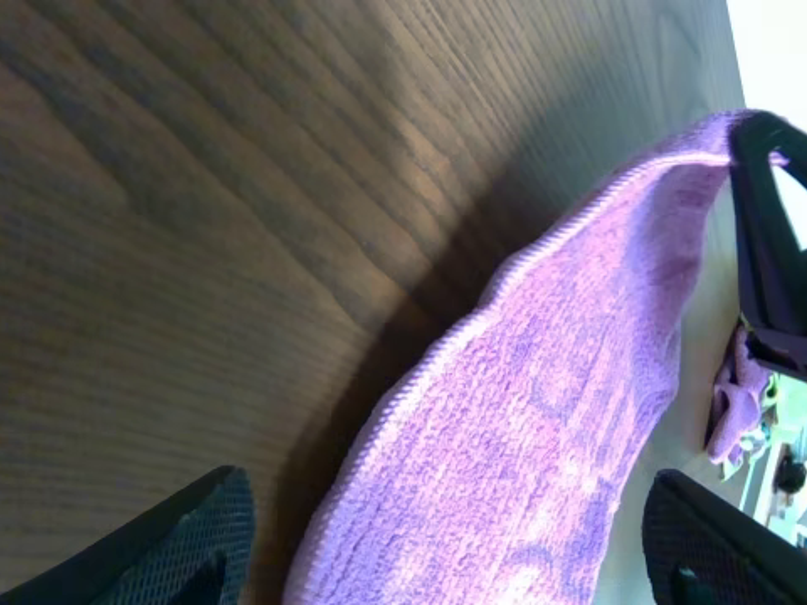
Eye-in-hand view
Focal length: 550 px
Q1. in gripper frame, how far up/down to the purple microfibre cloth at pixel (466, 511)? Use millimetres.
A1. Down 120 mm.

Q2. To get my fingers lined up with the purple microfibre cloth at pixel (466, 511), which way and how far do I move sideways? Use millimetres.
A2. Right 11 mm.

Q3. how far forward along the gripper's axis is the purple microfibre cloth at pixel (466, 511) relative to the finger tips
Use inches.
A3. 4.3 in.

